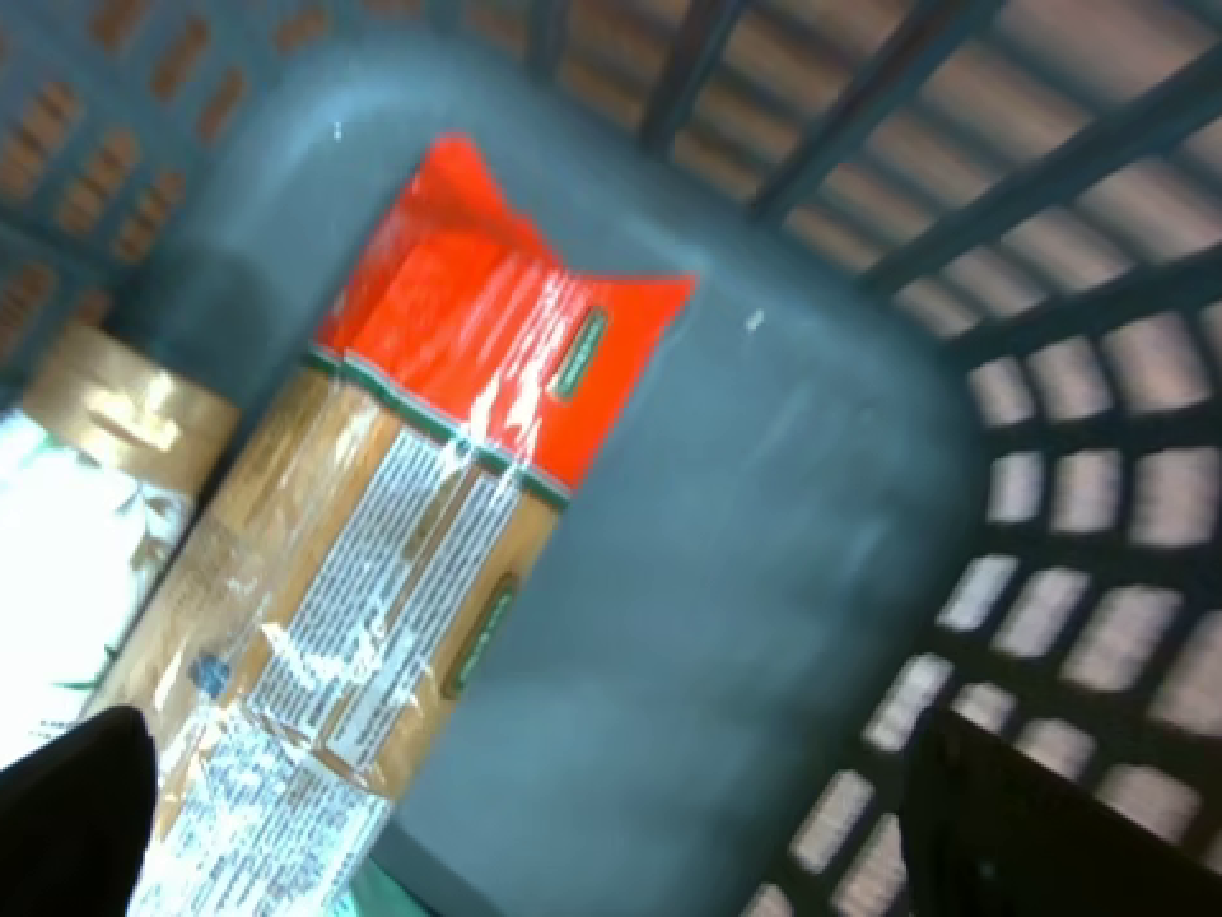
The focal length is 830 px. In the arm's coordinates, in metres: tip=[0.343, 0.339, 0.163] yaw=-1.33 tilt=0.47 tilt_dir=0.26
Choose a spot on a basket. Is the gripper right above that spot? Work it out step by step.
Basket: pixel (955, 495)
Where the gripper would land: (515, 608)
Gap right in the image ~ 0.119 m
Gap up in the image ~ 0.028 m
Image right, in the arm's axes = (cos(yaw), sin(yaw)) = (cos(-1.33), sin(-1.33)) = (0.238, -0.971)
Image up, in the arm's axes = (-sin(yaw), cos(yaw)) = (0.971, 0.238)
Move = gap right * image right + gap up * image up = 0.119 * (0.238, -0.971) + 0.028 * (0.971, 0.238) = (0.056, -0.109) m
New position = tip + move = (0.343, 0.339) + (0.056, -0.109) = (0.399, 0.230) m
Length of the move = sqrt(0.056**2 + (-0.109)**2) = 0.123 m
Lined up (within 0.02 m)? 0.123 >= 0.02, so no
